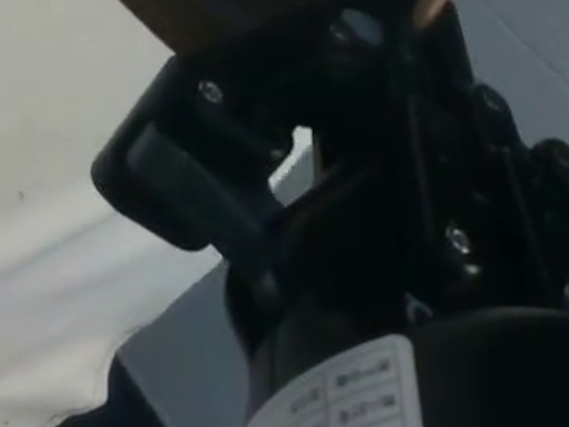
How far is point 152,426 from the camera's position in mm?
1549

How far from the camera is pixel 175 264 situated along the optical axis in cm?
81.0

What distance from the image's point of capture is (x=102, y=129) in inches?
23.23

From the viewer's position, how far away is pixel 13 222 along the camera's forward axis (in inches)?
23.97

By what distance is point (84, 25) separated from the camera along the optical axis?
502 mm
